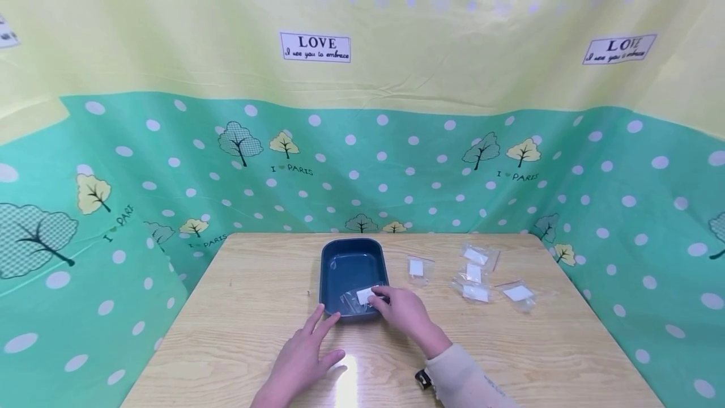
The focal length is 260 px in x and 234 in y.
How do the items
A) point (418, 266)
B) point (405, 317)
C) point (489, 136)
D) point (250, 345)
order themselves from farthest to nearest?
point (418, 266), point (489, 136), point (250, 345), point (405, 317)

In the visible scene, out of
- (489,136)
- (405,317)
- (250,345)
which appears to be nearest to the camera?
(405,317)

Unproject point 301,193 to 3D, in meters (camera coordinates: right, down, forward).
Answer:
(-0.188, -0.033, 0.759)

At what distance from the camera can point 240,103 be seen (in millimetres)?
584

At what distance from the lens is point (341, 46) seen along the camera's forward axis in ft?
1.699

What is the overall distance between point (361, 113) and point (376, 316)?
0.520 metres

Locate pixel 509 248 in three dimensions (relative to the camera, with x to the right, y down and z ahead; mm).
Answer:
(431, 149, 795)

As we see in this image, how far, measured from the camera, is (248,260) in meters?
0.765

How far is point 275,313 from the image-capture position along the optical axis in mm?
634

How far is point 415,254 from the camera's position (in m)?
0.772

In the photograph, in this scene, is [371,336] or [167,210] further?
[167,210]

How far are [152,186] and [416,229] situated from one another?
725 mm

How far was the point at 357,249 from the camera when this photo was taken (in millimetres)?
737

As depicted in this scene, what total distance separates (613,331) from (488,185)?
1.489 ft

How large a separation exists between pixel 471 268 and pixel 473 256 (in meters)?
0.048

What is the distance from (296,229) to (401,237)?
0.337 meters

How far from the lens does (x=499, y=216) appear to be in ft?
2.647

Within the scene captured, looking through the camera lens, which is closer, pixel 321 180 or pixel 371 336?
pixel 371 336

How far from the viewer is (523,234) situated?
33.17 inches

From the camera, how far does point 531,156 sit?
66.0 centimetres

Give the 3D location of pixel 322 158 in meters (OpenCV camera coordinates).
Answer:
(-0.109, -0.125, 0.654)

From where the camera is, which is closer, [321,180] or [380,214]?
[321,180]

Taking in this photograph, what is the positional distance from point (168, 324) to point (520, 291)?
0.842 meters
